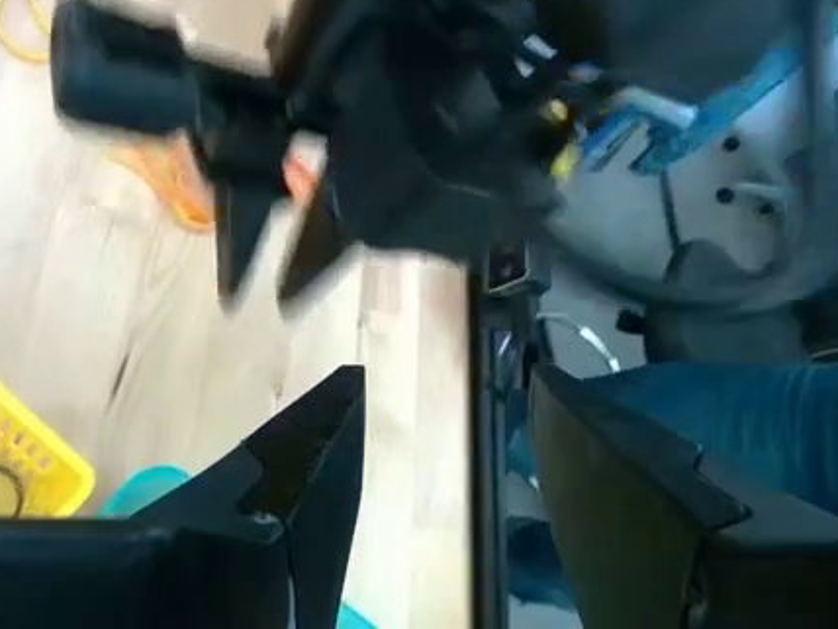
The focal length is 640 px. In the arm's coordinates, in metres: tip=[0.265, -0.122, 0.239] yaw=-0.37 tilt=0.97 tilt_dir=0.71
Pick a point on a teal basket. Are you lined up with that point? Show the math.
Teal basket: at (143, 484)
Going straight down, the gripper lands at: (93, 522)
Gap right in the picture ≈ 0.005 m
Gap up in the picture ≈ 0.009 m
Picture right, in the arm's axes = (cos(yaw), sin(yaw)) = (cos(-0.37), sin(-0.37)) = (0.932, -0.362)
Picture up, in the arm's axes = (-sin(yaw), cos(yaw)) = (0.362, 0.932)
Move = gap right · picture right + gap up · picture up = 0.005 · (0.932, -0.362) + 0.009 · (0.362, 0.932) = (0.008, 0.007) m
Target = tip + move = (0.265, -0.122) + (0.008, 0.007) = (0.273, -0.115) m
Distance to move = √(0.008² + 0.007²) = 0.011 m
Lined up (within 0.02 m)? 0.011 < 0.02, so yes
